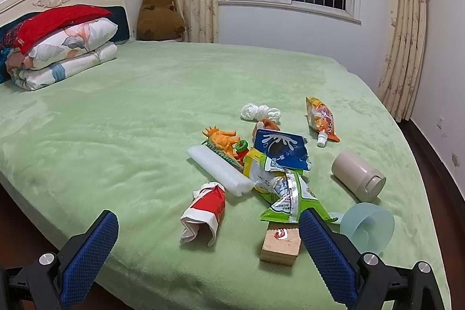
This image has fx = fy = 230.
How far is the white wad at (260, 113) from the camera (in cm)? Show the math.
Actual size ≈ 8.6 cm
Edges: (240, 112), (281, 115)
Size in the image = √((281 - 240)² + (115 - 112)²) = 41 px
Depth = focal length × actual size / size in the image = 230 × 8.6 / 41 = 48.2 cm
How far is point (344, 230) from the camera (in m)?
0.195
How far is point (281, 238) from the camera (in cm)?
19.0
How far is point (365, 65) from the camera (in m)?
1.757
